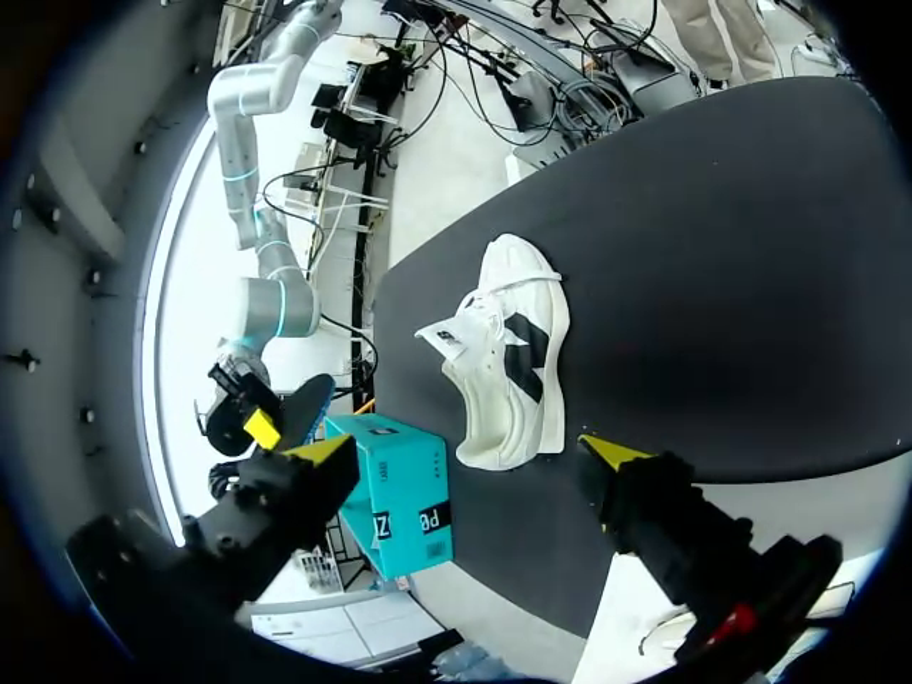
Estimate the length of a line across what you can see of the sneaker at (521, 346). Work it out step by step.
Real span ≈ 14.9 cm
Opposite edges: (444, 372), (565, 332)
Span in the image = √((565 - 444)² + (372 - 332)²) = 127 px
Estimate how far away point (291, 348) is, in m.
2.806
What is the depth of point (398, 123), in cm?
303.7
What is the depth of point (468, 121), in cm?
184.1
